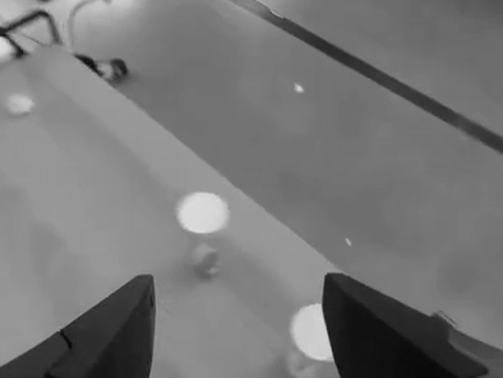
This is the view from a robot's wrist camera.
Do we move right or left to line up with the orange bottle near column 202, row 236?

left

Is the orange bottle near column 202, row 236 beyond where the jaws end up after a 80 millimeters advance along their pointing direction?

yes

